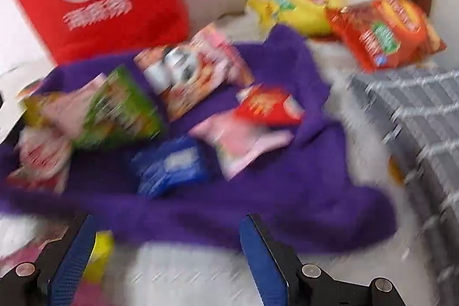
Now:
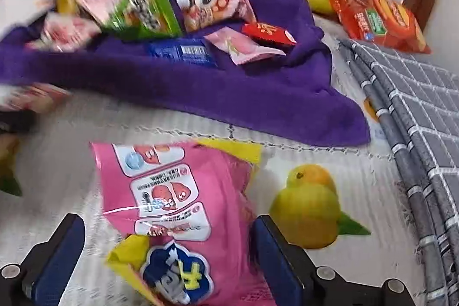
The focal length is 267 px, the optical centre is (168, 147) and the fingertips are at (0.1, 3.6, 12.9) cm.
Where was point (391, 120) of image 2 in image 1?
[420, 185]
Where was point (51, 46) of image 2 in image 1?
[31, 175]
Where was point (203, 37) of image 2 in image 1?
[190, 133]
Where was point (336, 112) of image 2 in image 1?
[358, 220]
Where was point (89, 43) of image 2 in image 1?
[70, 160]
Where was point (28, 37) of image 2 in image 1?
[8, 165]
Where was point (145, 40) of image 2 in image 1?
[127, 148]
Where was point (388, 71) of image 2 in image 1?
[411, 118]
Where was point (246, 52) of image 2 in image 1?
[243, 154]
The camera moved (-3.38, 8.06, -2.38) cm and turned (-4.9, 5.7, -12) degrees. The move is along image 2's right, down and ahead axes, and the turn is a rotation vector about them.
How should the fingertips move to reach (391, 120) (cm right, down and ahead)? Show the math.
Same point in image 1: (420, 185)
Lens distortion: too large to triangulate
Depth by eye ~ 17.9 cm
Right of the camera ~ 20.4 cm
Down from the camera ~ -2.5 cm
From the fingertips = (right, down, depth) - fingertips = (20.4, -2.5, 17.9) - (0.1, 3.6, 12.9) = (20.3, -6.1, 5.0) cm
Between the fingers? no
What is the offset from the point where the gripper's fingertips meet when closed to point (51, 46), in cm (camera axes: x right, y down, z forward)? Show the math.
Same point in image 1: (31, 175)
Lens distortion: too large to triangulate
Depth by eye ~ 23.8 cm
Right of the camera ~ -11.9 cm
Down from the camera ~ -10.2 cm
From the fingertips = (right, down, depth) - fingertips = (-11.9, -10.2, 23.8) - (0.1, 3.6, 12.9) = (-12.0, -13.8, 10.9) cm
Between the fingers? no
